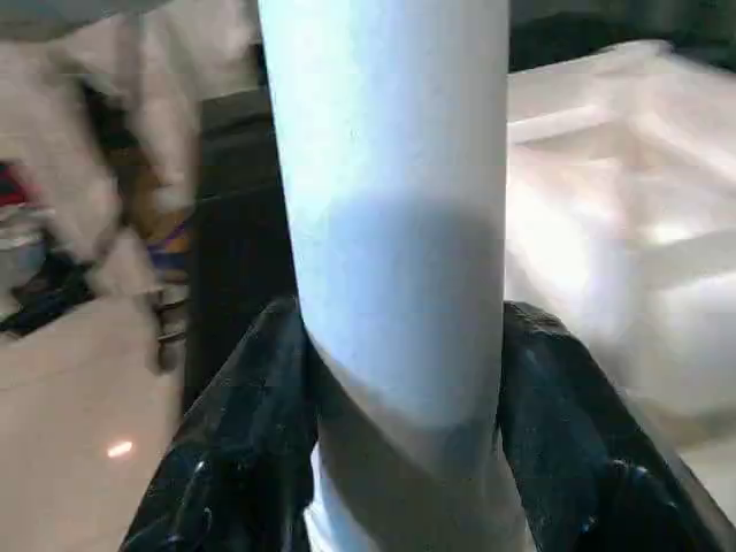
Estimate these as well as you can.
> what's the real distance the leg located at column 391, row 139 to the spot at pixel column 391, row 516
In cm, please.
Approx. 7.4cm
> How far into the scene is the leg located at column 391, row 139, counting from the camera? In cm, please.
Approx. 7.3cm
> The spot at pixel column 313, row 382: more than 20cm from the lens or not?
No
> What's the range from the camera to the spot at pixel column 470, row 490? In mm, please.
Approx. 91mm
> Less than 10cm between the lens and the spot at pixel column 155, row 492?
Yes
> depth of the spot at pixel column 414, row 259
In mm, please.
Approx. 78mm
